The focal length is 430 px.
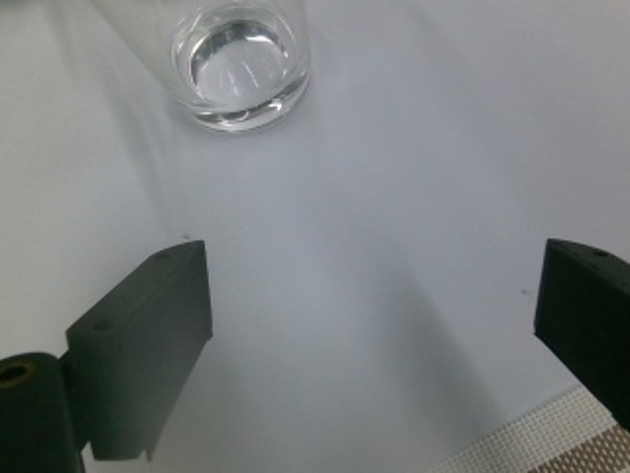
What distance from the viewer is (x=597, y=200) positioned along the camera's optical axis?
162 mm

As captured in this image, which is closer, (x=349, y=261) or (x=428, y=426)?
(x=428, y=426)

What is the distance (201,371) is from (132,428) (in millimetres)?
94

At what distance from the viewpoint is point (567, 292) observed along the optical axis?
3.33 inches

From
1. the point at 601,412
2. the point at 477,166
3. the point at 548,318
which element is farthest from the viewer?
the point at 477,166

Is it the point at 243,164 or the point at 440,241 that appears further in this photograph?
the point at 243,164

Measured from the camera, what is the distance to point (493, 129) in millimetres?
176

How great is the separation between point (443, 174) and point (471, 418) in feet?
0.304

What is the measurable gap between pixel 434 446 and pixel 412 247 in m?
0.071

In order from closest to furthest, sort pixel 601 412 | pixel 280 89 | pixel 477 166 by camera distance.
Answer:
1. pixel 601 412
2. pixel 477 166
3. pixel 280 89

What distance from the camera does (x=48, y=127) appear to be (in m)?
0.205

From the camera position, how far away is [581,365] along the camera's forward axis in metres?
0.082

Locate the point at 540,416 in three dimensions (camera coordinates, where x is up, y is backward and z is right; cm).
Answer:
(-6.2, -14.2, 7.7)

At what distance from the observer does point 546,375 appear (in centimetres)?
14.6

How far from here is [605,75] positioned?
0.177 m

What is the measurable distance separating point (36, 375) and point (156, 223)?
12.5cm

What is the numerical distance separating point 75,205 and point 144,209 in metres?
0.032

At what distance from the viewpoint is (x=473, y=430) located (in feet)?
0.471

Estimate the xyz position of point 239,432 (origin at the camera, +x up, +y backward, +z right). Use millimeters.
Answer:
(-70, -153, -27)

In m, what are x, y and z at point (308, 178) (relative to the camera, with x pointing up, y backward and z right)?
(0.024, -0.180, -0.003)

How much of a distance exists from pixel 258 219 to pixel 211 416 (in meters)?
0.076

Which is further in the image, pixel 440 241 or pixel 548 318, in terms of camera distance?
pixel 440 241

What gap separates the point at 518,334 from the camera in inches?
5.94
